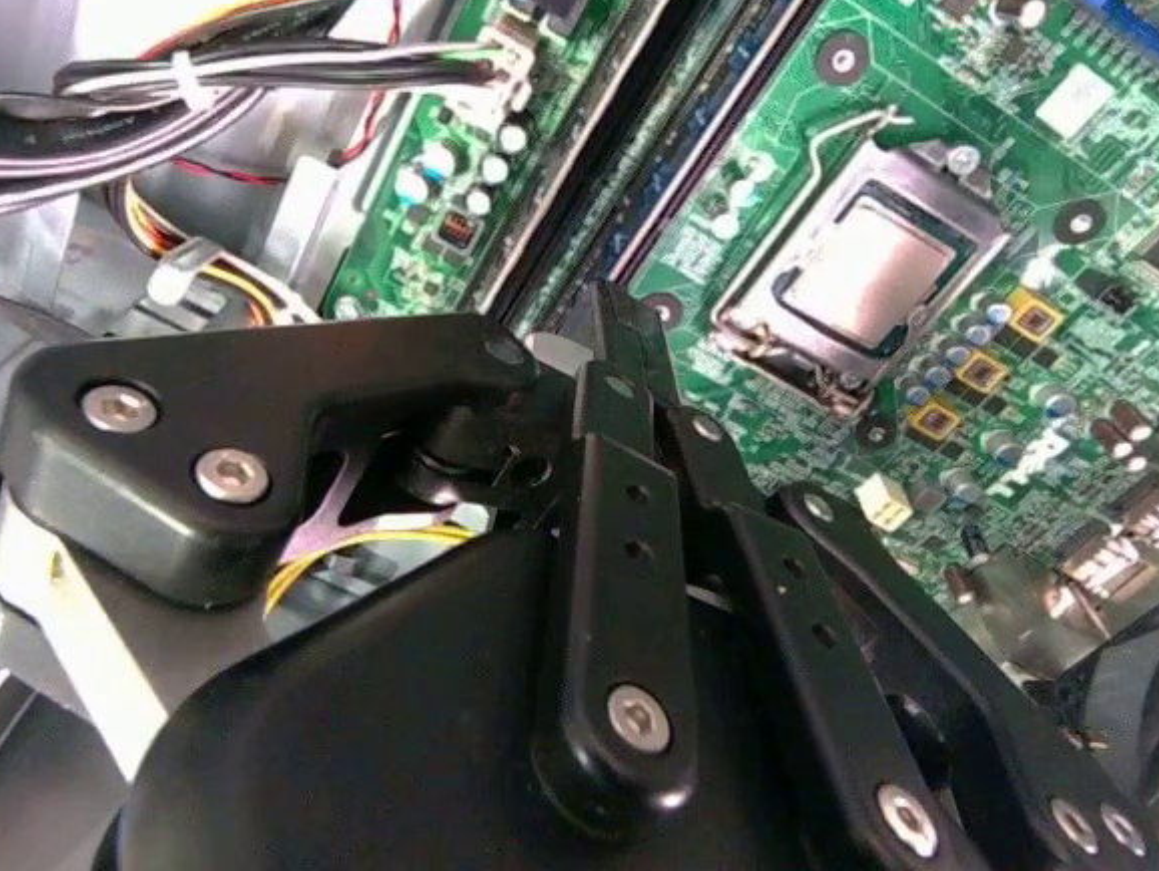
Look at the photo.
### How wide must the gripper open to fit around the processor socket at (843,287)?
6.7 cm.

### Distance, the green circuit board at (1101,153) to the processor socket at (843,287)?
6.5 cm.

